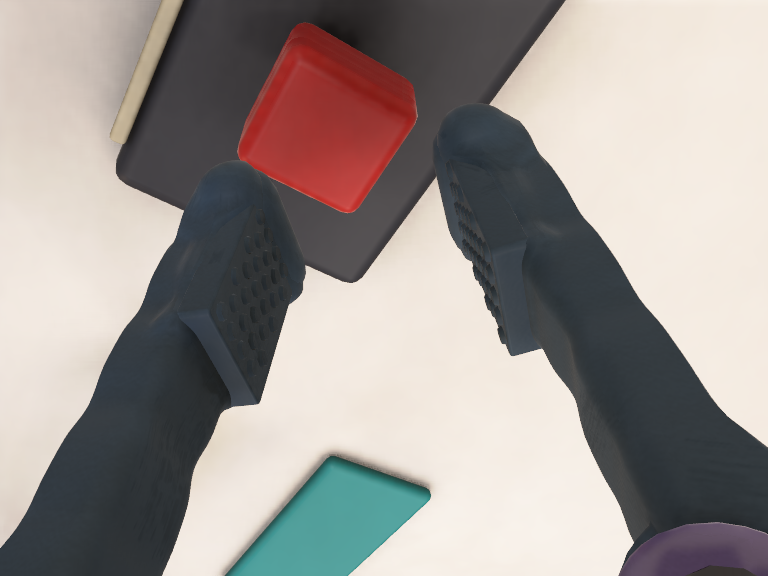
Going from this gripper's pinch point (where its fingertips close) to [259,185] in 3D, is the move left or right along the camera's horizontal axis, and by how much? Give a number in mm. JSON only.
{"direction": "left", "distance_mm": 19}

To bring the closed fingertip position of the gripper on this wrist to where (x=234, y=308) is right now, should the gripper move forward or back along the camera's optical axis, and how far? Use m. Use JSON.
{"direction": "back", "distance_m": 0.026}

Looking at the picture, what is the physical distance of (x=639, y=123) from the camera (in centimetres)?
22.9

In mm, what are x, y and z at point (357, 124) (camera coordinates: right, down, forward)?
(-6, -39, 166)

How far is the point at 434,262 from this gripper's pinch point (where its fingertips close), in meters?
0.131

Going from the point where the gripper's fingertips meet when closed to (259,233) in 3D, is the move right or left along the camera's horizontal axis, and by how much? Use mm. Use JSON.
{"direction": "left", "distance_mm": 18}

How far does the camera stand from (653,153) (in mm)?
237

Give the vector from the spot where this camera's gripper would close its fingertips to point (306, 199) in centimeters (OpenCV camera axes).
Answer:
(-2.1, -1.2, 8.7)

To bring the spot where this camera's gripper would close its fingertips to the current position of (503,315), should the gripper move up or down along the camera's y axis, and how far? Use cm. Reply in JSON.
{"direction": "down", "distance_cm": 2.1}

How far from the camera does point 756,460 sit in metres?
0.065

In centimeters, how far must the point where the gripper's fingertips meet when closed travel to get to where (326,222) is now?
9.4

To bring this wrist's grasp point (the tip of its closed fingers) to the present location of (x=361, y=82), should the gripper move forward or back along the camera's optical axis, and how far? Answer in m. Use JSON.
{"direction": "forward", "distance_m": 0.027}

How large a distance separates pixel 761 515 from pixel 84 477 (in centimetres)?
7.3

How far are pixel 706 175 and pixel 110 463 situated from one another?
0.223 m

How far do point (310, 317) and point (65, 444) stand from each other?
191 mm

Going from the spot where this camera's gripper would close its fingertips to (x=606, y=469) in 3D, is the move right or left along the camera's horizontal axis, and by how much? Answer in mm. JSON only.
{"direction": "right", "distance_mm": 30}

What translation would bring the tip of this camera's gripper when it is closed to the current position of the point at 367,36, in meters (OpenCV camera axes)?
(-0.001, -0.052, 0.055)

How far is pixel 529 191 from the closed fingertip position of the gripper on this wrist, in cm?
3.9

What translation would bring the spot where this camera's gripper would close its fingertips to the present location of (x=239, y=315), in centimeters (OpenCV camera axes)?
(-2.0, 2.1, -2.3)

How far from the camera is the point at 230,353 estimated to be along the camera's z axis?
0.351 ft
